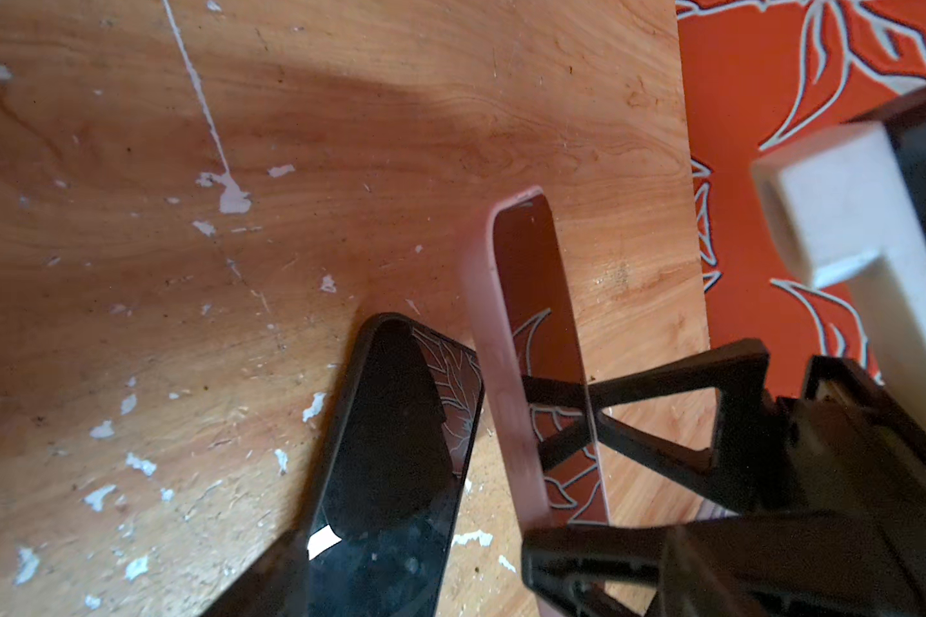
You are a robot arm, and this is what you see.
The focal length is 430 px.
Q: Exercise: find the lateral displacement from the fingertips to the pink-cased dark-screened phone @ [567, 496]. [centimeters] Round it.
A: right: 3
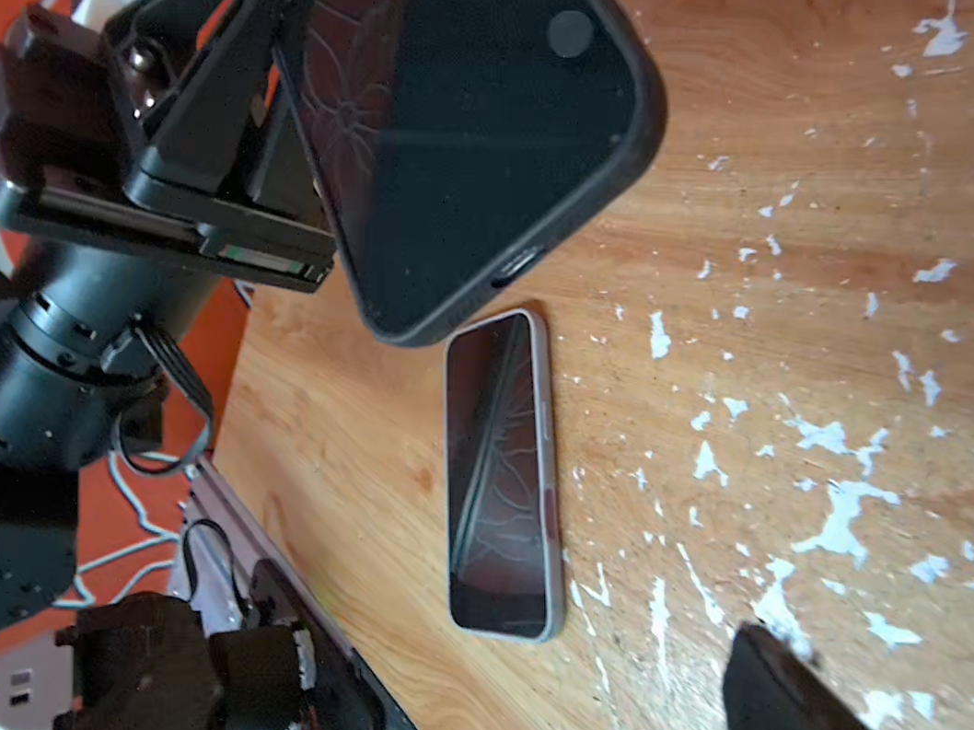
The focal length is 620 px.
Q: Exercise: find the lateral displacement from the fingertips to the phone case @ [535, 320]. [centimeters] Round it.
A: right: 4
